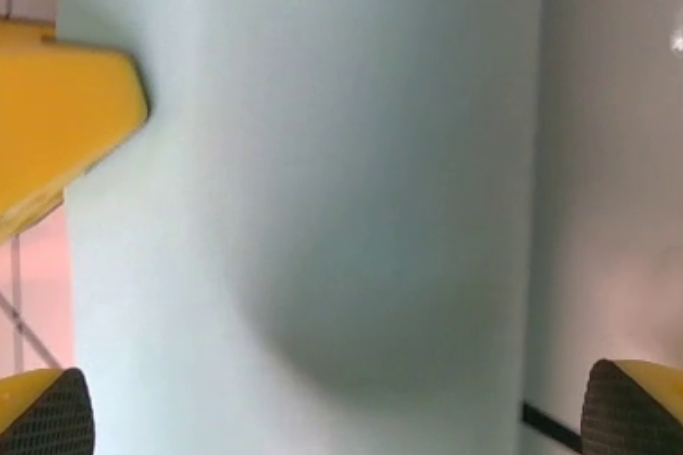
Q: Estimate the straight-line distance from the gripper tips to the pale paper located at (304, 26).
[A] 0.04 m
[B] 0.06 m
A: [B] 0.06 m
